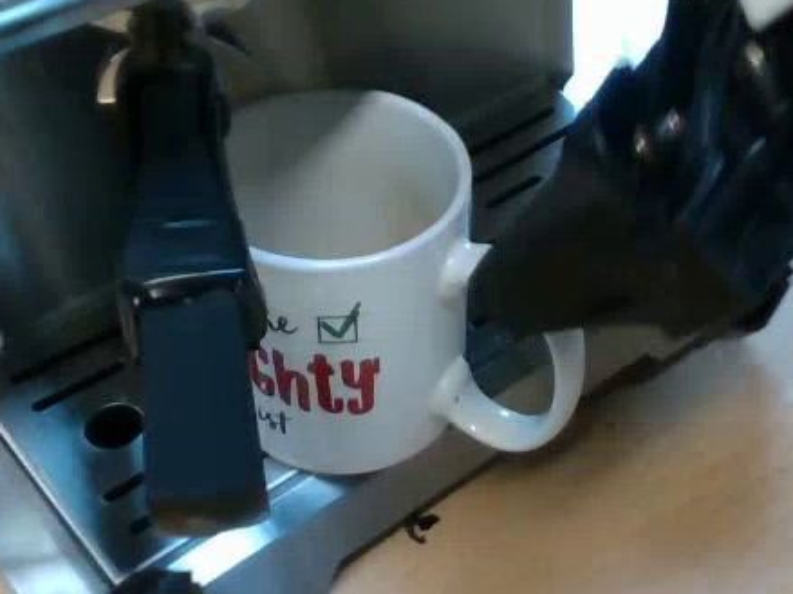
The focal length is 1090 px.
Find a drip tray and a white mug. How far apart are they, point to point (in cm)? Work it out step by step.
Drip tray: at (62, 401), depth: about 36.8 cm
White mug: at (351, 179), depth: about 34.6 cm
Gap in the image plane: about 12.2 cm
Depth gap = 36.8 - 34.6 = 2.2 cm
Straight-line distance = sqrt(gap in the image plane^2 + depth gap^2) = sqrt(12.2^2 + 2.2^2) = 12.4 cm
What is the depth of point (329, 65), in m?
0.410
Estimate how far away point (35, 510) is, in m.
0.343
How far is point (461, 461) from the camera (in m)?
0.395
